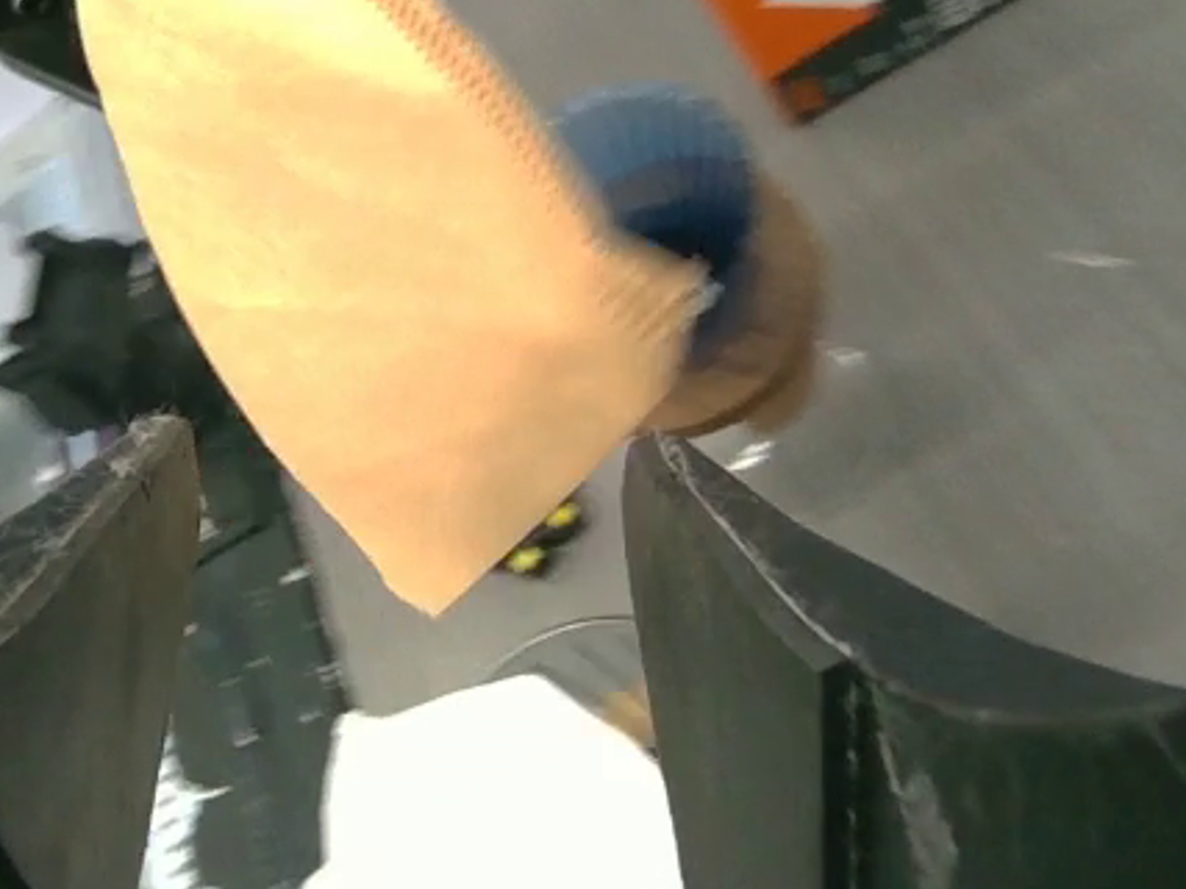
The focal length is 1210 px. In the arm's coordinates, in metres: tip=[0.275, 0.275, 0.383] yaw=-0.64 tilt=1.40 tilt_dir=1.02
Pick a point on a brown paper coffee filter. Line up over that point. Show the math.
Brown paper coffee filter: pixel (434, 320)
Spot straight below the gripper: (895, 790)
Error right in the image ≈ -0.006 m
Error up in the image ≈ 0.028 m
Image right, in the arm's axes = (cos(yaw), sin(yaw)) = (cos(-0.64), sin(-0.64)) = (0.802, -0.597)
Image up, in the arm's axes = (-sin(yaw), cos(yaw)) = (0.597, 0.802)
Move = error right × image right + error up × image up = -0.006 × (0.802, -0.597) + 0.028 × (0.597, 0.802) = (0.012, 0.026) m
Target = tip + move = (0.275, 0.275) + (0.012, 0.026) = (0.287, 0.301) m
Distance to move = √(0.012² + 0.026²) = 0.029 m
Lined up already (within 0.02 m)? 0.029 ≥ 0.02, so no
